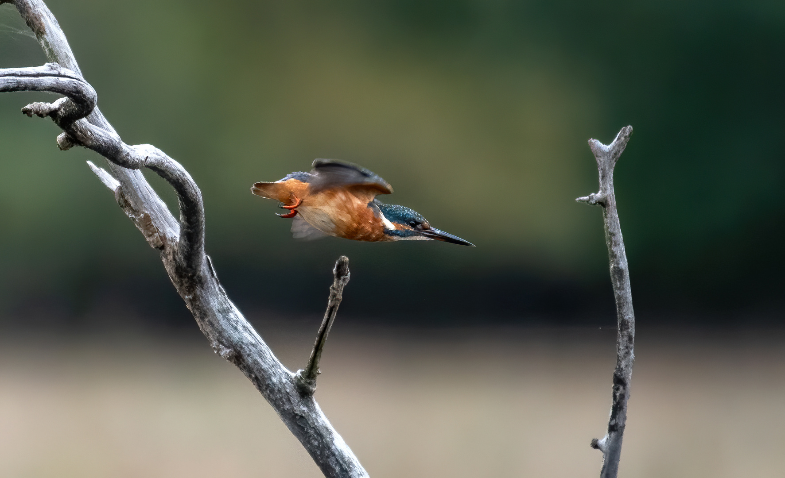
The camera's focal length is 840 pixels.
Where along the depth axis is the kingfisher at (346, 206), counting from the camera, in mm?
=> 594 mm
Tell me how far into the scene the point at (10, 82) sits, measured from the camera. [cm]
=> 60.2 cm
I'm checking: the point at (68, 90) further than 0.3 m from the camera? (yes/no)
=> Yes
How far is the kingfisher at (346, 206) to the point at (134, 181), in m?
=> 0.343 m
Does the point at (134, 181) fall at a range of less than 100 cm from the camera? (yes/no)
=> Yes
